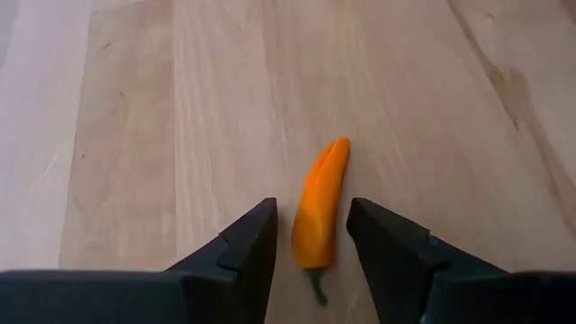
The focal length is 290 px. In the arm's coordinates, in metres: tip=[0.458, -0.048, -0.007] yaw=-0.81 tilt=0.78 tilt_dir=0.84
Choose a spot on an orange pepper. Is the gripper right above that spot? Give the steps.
Orange pepper: pixel (321, 209)
Spot straight below the gripper: (317, 215)
Gap right in the image ≈ 0.001 m
Gap up in the image ≈ -0.001 m
Image right, in the arm's axes = (cos(yaw), sin(yaw)) = (cos(-0.81), sin(-0.81)) = (0.689, -0.724)
Image up, in the arm's axes = (-sin(yaw), cos(yaw)) = (0.724, 0.689)
Move = gap right * image right + gap up * image up = 0.001 * (0.689, -0.724) + (-0.001) * (0.724, 0.689) = (0.000, -0.001) m
New position = tip + move = (0.458, -0.048) + (0.000, -0.001) = (0.458, -0.049) m
Distance to move = sqrt(0.000^2 + (-0.001)^2) = 0.001 m
Lined up (within 0.02 m)? 0.001 < 0.02, so yes
